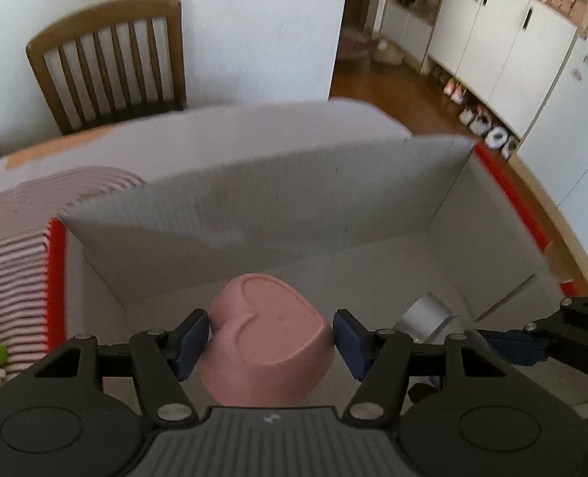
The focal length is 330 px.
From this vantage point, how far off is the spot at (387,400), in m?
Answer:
0.064
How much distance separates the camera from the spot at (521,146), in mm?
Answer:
1520
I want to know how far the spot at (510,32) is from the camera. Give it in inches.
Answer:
50.3
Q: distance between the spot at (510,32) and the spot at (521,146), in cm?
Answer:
68.3
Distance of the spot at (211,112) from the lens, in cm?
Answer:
36.2
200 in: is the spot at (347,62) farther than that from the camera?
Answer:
No.
